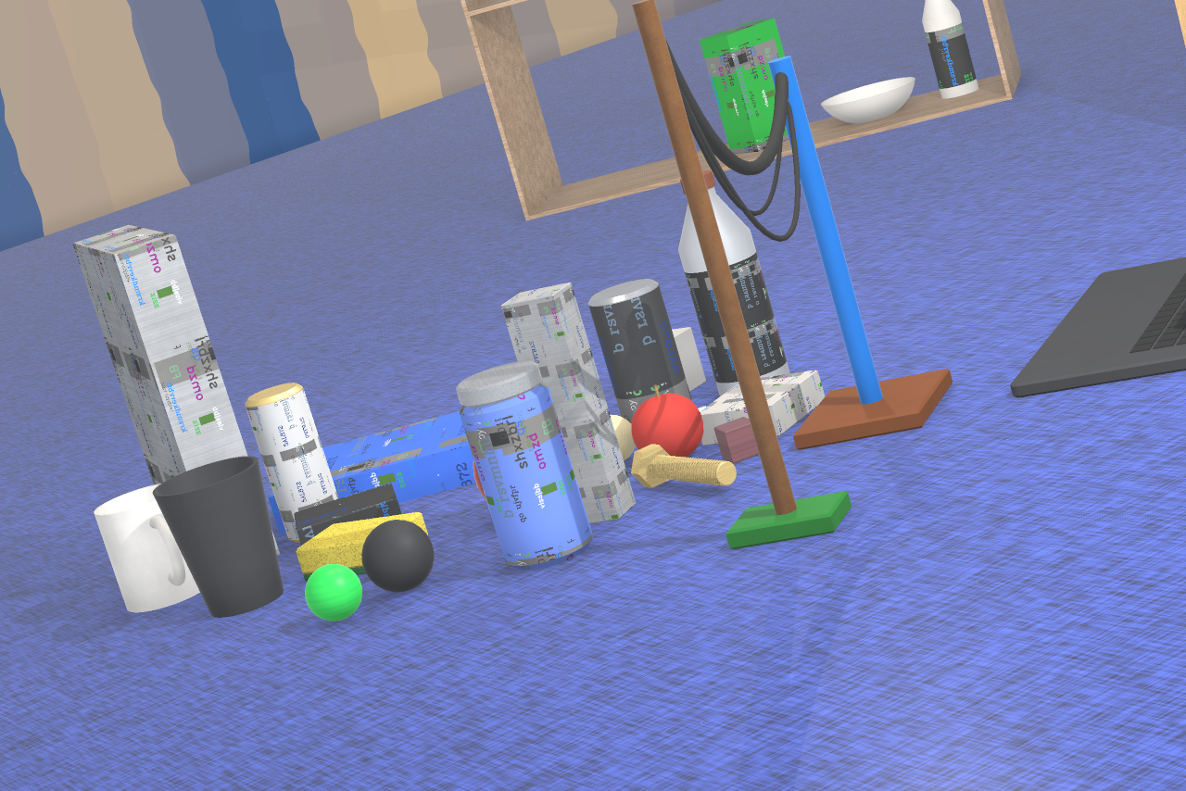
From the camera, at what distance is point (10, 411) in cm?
343.1

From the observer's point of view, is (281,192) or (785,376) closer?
(785,376)

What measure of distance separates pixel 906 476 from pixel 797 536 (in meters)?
0.124

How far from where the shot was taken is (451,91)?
19.914 ft

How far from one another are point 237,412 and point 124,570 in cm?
77.6

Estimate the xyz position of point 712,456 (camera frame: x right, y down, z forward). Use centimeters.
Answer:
(10.0, 5.1, 216.2)

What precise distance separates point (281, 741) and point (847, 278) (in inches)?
24.98

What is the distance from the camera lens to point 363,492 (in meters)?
2.257

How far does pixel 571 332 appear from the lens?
2.031 metres

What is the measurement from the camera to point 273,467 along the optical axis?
2.261m

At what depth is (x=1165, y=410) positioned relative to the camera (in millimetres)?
1914

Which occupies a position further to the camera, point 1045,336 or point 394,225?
point 394,225

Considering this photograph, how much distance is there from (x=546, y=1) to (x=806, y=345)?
12.628 feet

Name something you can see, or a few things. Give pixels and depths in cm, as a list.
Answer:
- mug (144,552): 218.6 cm
- box (159,350): 220.1 cm

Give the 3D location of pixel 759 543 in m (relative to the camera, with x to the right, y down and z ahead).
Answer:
(0.121, 0.107, 1.876)

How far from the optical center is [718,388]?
235.6 centimetres

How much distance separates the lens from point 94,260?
2281 millimetres
